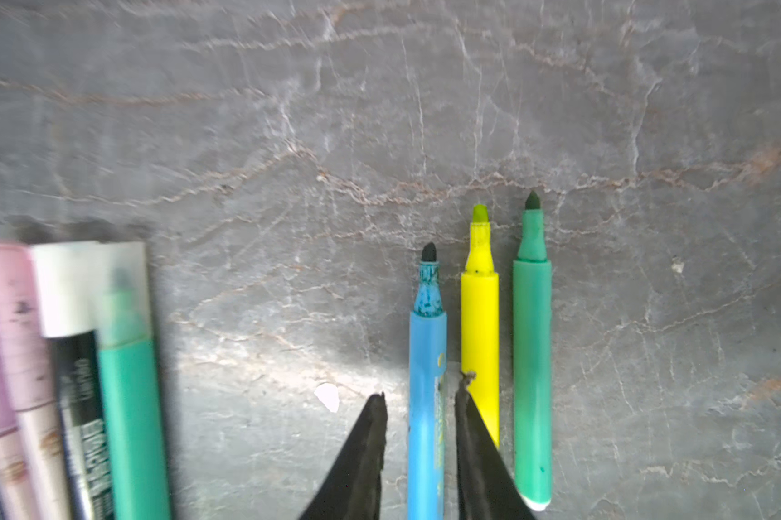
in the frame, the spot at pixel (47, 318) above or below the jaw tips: above
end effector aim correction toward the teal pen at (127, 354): left 4.1 inches, up 0.0 inches
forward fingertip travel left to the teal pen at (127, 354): 0.9 inches
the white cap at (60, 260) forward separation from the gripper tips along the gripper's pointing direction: 1.3 inches
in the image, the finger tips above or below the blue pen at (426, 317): below
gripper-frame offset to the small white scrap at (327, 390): left 1.5 inches, down 1.0 inches, forward 1.1 inches
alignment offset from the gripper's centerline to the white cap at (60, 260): left 4.9 inches, up 1.3 inches
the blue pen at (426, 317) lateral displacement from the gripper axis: right 0.2 inches
